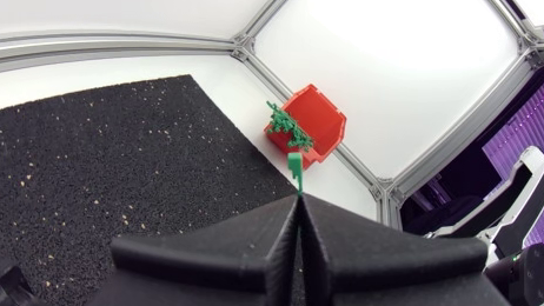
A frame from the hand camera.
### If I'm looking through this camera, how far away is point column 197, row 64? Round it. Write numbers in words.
Twenty-five inches

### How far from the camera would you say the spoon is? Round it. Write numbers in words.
Not in this picture

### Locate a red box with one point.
column 327, row 119

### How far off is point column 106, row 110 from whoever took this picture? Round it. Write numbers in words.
Thirteen inches

